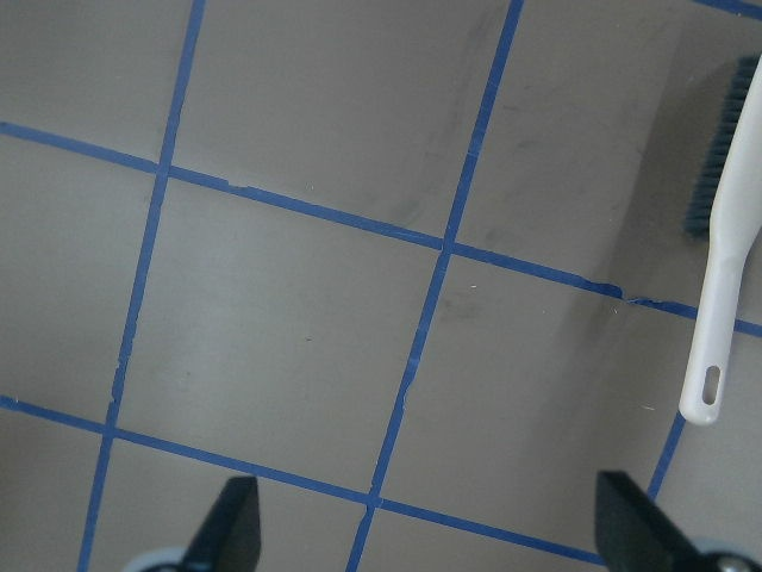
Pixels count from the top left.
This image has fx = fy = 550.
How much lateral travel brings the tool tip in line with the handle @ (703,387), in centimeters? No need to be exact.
Right: 21 cm
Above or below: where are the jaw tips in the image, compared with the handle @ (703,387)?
Below
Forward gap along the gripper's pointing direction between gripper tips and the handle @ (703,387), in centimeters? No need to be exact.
23 cm
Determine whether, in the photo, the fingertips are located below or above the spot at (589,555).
Above
